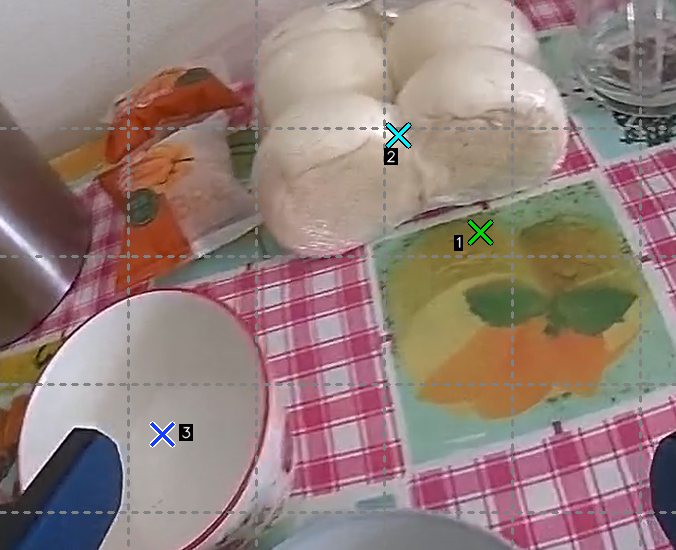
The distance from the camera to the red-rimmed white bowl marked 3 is 11.0 in.
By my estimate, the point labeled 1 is 11.6 in from the camera.
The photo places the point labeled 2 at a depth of 10.5 in.
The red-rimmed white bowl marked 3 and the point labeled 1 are 6.8 in apart.
